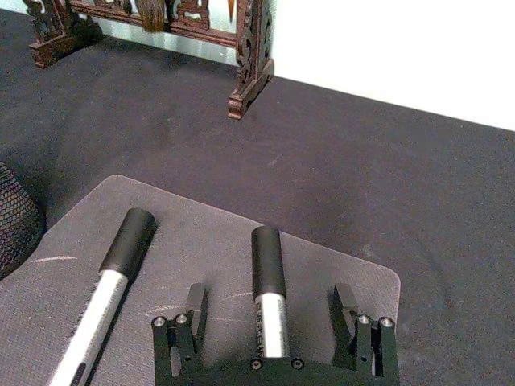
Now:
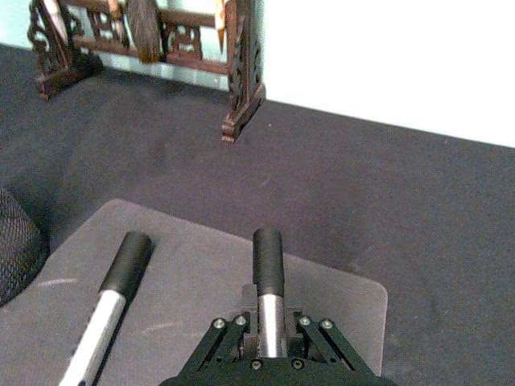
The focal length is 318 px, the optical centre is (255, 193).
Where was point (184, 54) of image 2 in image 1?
[190, 22]
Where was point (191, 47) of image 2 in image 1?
[198, 16]
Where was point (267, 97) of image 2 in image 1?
[275, 74]
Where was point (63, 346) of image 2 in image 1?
[61, 327]
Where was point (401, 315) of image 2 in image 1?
[414, 303]
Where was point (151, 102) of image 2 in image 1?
[153, 74]
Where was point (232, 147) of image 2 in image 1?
[239, 124]
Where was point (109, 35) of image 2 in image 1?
[110, 1]
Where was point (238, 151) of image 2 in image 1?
[245, 128]
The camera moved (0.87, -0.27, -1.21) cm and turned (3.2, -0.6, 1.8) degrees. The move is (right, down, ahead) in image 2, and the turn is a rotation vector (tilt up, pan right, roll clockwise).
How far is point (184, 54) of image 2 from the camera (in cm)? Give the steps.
In image 1: (190, 22)
Lens distortion: small
With the camera's turn undone = (190, 22) rotated by (-3.2, 0.6, -1.8) degrees = (190, 47)
Shift in y = 47 - 54 = -7 px, too small to triangulate
Depth ~ 34.2 cm
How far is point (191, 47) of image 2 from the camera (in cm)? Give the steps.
In image 1: (198, 16)
Lens distortion: small
With the camera's turn undone = (198, 16) rotated by (-3.2, 0.6, -1.8) degrees = (198, 41)
Shift in x = 198 - 191 = 7 px, too small to triangulate
Depth ~ 33.7 cm
